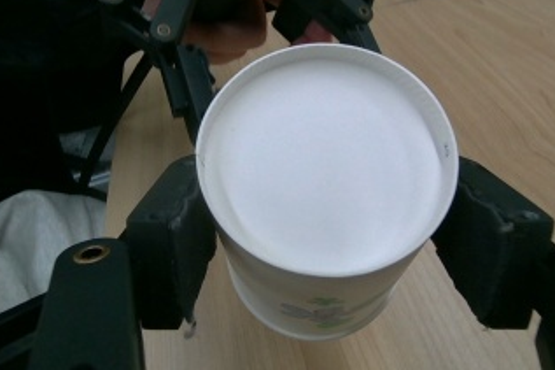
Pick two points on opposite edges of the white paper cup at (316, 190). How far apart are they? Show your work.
Actual size ≈ 5.4 cm
Edges: (218, 224), (456, 144)
Apparent size = sqrt((456 - 218)^2 + (224 - 144)^2) = 251 px
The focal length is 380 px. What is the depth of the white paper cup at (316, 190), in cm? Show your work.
Depth = focal length * actual size / apparent size = 380 * 5.4 / 251 = 8.2 cm
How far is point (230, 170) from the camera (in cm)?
8.6
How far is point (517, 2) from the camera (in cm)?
39.7
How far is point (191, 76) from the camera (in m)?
0.138
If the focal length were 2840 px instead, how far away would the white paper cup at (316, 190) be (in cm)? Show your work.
Depth = focal length * actual size / apparent size = 2840 * 5.4 / 251 = 61.1 cm
